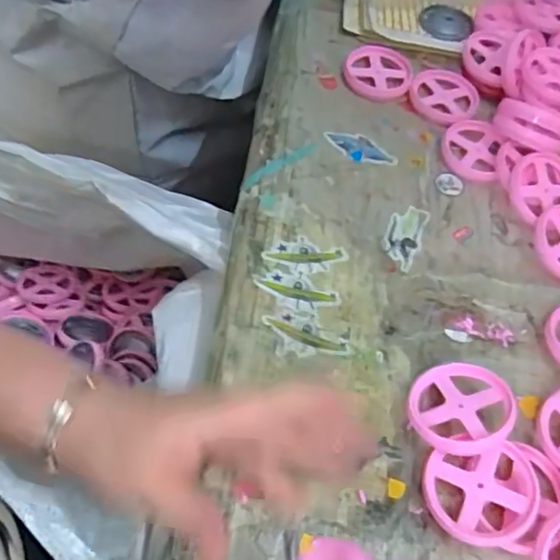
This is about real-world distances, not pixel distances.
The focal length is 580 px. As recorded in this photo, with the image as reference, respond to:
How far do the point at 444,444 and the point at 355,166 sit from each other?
0.829ft

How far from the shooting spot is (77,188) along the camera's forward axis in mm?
488

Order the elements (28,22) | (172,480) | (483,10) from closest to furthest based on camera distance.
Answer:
(172,480), (28,22), (483,10)

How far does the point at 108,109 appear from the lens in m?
0.625

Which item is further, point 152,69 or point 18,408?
point 152,69

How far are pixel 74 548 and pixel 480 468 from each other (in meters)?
0.243

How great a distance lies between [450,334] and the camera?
0.412m

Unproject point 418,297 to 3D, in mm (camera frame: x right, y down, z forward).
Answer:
(103, 13, 427)

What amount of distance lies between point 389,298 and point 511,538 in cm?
17.6

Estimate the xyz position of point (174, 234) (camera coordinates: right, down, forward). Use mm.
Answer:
(-81, -35, 460)

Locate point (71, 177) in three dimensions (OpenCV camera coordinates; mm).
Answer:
(-169, -83, 488)

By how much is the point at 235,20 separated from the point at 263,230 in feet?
0.582

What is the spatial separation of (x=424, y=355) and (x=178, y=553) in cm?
20.2

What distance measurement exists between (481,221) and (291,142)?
17.5cm

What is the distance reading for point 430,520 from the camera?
0.340m

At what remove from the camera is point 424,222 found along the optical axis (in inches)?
18.70

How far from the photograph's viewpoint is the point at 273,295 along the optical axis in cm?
42.1

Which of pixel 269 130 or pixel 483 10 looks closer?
pixel 269 130

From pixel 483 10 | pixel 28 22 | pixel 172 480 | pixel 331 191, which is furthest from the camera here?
pixel 483 10

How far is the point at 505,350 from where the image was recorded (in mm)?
411

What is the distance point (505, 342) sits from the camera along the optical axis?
1.358 feet

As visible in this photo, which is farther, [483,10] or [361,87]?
[483,10]

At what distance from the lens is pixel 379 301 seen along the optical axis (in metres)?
0.425
